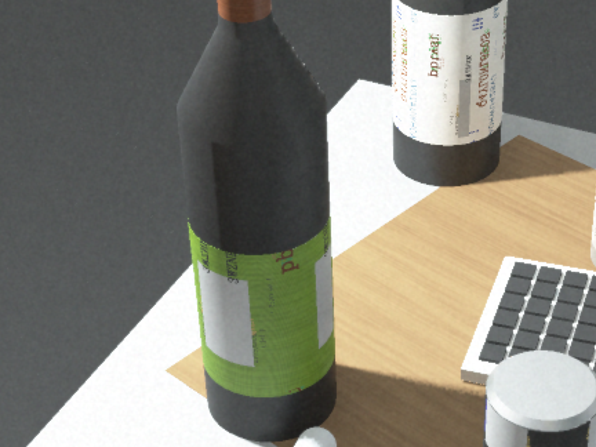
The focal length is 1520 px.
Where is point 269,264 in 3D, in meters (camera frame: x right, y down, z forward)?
(-0.017, 0.024, 0.909)

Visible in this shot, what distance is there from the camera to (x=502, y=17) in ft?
3.795

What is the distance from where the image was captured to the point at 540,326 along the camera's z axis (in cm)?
105.3

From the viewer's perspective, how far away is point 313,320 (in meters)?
0.952

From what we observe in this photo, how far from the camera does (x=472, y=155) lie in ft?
3.962

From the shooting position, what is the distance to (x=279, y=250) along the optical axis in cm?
90.5

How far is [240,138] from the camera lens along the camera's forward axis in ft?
2.817

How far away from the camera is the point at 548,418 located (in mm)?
830

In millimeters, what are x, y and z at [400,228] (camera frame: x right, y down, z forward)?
(80, 4, 1180)

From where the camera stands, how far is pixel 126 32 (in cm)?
269.5

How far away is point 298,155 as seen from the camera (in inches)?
34.39

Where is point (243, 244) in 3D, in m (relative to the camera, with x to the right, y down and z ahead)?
(-0.032, 0.013, 0.901)
